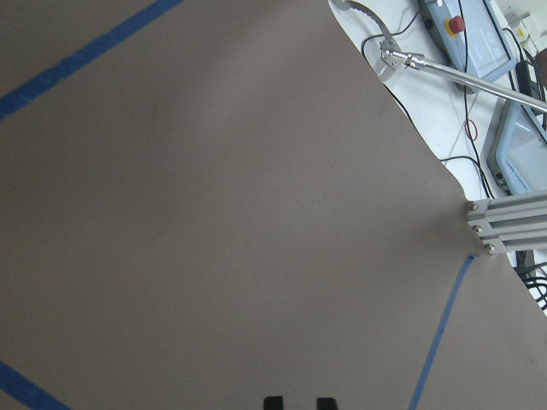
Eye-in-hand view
Operator: I want to know how far the aluminium post at 513,218 is from the camera. Use a full sentence. Don't guess: give "not visible" if it isn't shown.
Robot: The estimated depth of the aluminium post at 513,218 from the camera is 425 mm.
